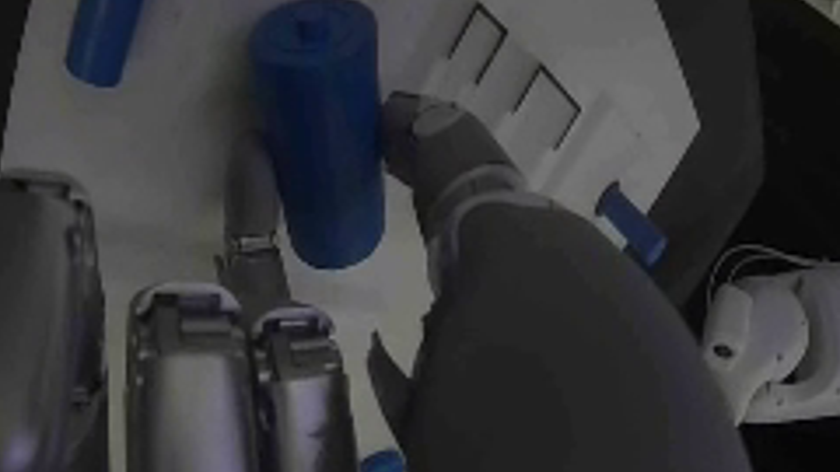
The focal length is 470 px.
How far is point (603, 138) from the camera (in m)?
0.230
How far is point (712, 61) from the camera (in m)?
0.271
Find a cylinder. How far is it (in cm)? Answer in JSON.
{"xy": [313, 57], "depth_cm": 10.7}
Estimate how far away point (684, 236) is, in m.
0.429
